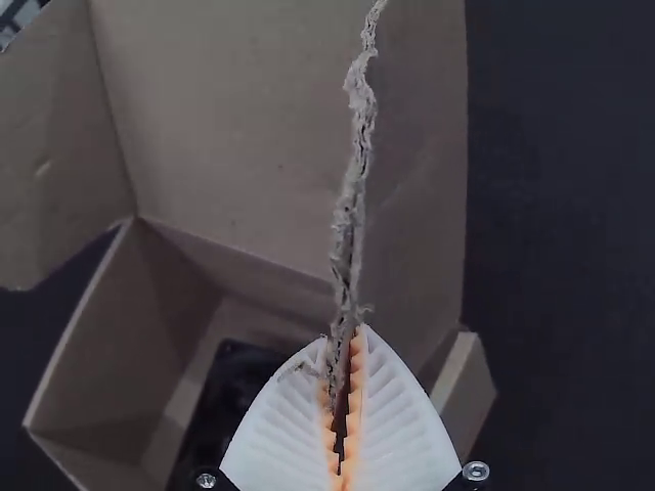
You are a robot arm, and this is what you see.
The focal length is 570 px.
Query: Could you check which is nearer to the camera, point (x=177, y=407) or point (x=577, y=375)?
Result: point (x=577, y=375)
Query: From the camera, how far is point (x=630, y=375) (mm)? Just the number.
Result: 227
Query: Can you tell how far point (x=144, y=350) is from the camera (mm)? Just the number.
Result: 286
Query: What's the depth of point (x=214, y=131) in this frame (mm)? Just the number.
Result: 210
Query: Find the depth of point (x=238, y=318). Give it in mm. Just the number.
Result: 319
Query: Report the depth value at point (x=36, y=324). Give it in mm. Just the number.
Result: 396
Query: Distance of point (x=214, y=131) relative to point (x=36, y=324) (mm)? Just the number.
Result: 289
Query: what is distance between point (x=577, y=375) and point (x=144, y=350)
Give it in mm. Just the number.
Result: 222
